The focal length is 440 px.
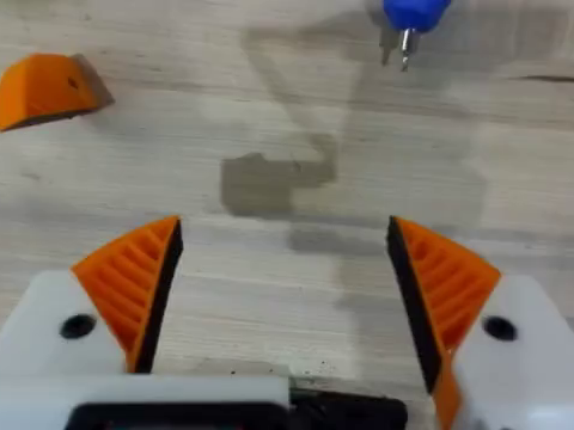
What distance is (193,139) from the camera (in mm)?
327

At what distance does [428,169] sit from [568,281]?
0.151 m

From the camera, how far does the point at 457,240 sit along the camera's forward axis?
1.133ft

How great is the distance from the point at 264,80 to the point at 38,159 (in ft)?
0.607

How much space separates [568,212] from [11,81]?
15.40 inches

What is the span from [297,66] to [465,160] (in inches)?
5.60

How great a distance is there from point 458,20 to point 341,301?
22.8 centimetres

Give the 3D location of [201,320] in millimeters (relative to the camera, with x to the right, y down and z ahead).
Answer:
(-73, 91, 377)

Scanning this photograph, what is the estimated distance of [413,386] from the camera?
1.284 feet

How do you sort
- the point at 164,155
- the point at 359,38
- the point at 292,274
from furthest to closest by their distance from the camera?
the point at 292,274
the point at 164,155
the point at 359,38

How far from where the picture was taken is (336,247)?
0.351 meters

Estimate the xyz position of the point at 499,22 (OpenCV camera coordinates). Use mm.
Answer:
(143, -131, 294)

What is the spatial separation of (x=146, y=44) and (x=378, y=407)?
1.142 ft

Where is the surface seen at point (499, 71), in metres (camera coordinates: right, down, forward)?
(0.148, -0.101, 0.305)

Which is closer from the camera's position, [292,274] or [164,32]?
[164,32]

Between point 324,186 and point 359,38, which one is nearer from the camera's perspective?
point 359,38

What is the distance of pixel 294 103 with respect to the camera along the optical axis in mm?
316

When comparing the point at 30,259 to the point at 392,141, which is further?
the point at 30,259

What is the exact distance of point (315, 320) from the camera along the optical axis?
0.373 meters

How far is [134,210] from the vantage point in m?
0.347

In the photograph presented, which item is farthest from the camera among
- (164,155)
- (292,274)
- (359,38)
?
(292,274)

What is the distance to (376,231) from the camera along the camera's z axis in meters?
0.346

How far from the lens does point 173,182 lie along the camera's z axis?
33.8 centimetres
